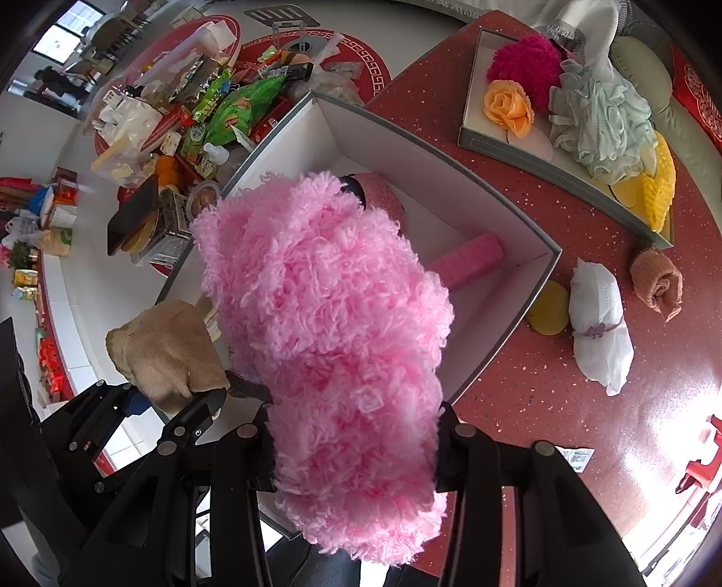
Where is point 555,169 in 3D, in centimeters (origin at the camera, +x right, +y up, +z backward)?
(18.8, 13.0, -18.4)

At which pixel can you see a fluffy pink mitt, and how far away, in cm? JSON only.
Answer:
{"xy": [325, 316], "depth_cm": 7.3}

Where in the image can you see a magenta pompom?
(523, 58)

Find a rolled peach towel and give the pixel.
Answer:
[657, 278]

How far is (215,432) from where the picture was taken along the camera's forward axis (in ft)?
0.708

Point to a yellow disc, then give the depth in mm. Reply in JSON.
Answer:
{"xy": [548, 307], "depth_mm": 208}

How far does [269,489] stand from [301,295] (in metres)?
0.058

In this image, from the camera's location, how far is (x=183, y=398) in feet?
0.466

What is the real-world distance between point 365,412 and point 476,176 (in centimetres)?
14.2

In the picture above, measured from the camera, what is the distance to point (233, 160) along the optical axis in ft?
1.326

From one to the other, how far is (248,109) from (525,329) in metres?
0.525

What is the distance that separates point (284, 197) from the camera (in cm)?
8.1

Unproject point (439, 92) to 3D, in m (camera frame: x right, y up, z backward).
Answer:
(0.098, 0.245, -0.234)

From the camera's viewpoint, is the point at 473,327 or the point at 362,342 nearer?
the point at 362,342

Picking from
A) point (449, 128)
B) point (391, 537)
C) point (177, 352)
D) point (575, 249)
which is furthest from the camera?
point (449, 128)

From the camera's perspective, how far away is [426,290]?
3.27 inches

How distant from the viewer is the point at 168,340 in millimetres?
136

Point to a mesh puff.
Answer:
[600, 117]

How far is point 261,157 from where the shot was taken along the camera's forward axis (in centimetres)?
17.6

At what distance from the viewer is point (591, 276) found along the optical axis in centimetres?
17.5

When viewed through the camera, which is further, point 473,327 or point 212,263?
point 473,327

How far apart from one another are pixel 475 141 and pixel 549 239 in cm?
14.2

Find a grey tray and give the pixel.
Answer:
(532, 153)
